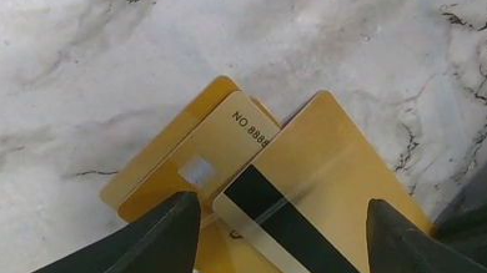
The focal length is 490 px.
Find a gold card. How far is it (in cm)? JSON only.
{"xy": [297, 202], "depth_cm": 17.1}
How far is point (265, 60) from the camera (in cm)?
15.1
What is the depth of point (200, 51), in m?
0.144
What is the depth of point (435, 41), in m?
0.170
